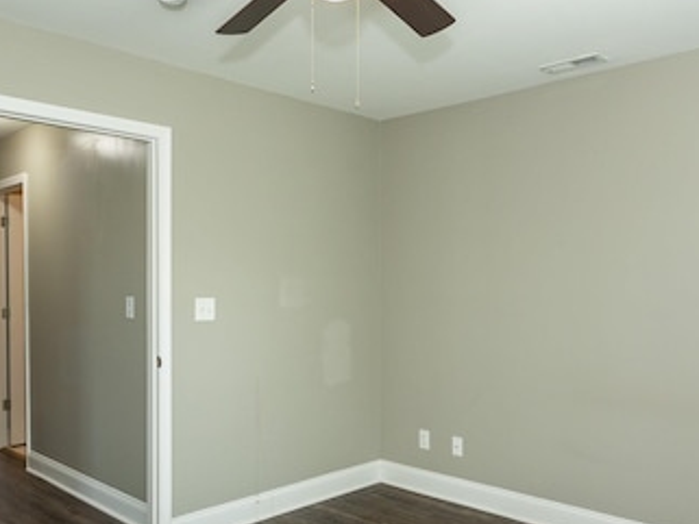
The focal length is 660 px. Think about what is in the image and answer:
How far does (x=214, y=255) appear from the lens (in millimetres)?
3664

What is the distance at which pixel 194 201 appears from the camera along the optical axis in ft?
11.7

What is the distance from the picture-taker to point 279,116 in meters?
4.03

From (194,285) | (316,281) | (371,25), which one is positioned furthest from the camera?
(316,281)

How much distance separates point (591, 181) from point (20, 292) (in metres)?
4.23

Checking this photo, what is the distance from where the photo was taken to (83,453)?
415cm

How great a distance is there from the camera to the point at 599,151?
3.61 metres

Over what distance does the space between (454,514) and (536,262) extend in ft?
5.20

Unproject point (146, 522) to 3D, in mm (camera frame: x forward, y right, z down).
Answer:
(3493, -1109, 1430)

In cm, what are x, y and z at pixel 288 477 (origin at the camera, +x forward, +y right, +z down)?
(398, -38, 133)

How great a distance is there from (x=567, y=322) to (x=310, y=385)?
5.22ft

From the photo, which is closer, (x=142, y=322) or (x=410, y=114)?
(x=142, y=322)

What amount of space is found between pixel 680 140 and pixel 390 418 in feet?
8.06

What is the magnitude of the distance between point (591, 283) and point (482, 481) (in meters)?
1.38

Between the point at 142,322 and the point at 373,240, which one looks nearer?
the point at 142,322

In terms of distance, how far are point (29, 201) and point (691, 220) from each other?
4273mm

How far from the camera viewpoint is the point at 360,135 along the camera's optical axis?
4541 mm

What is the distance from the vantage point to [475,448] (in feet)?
13.3

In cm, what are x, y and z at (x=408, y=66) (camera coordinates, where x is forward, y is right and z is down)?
(349, 30, -100)

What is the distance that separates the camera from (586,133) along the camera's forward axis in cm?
367

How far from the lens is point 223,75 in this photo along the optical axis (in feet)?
12.0

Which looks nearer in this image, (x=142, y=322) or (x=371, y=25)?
(x=371, y=25)

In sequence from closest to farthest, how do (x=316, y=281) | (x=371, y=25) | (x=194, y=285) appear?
(x=371, y=25) → (x=194, y=285) → (x=316, y=281)
